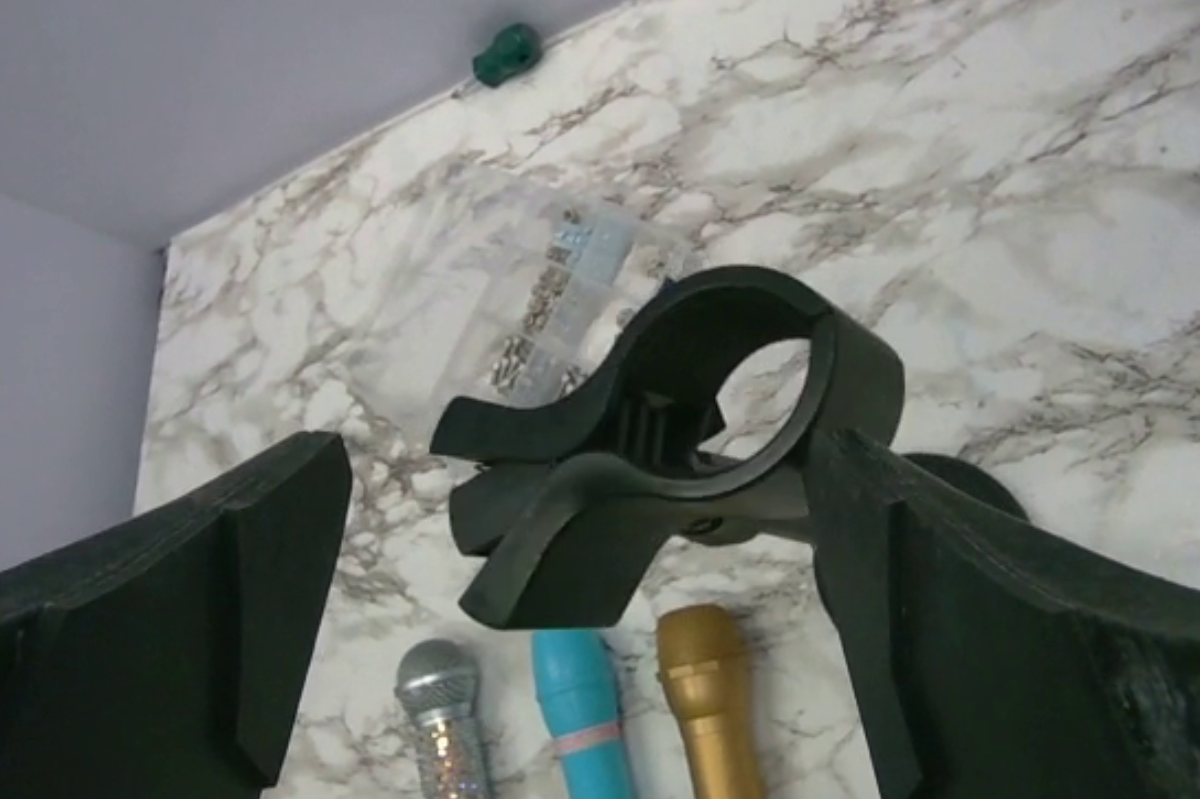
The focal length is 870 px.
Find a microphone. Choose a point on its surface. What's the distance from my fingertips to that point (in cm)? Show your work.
Where the fingertips would meet: at (576, 451), depth ≈ 14.9 cm
Microphone: at (577, 696), depth ≈ 47.2 cm
Forward = object depth - fingertip depth = 47.2 - 14.9 = 32.3 cm
Right of the fingertips ≈ -1.2 cm
Down from the fingertips ≈ 17.7 cm
Total distance = sqrt(forward^2 + right^2 + down^2) = sqrt(32.3^2 + (-1.2)^2 + 17.7^2) = 36.9 cm
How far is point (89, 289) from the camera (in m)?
0.895
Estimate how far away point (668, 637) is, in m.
0.452
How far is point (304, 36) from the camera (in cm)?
69.0
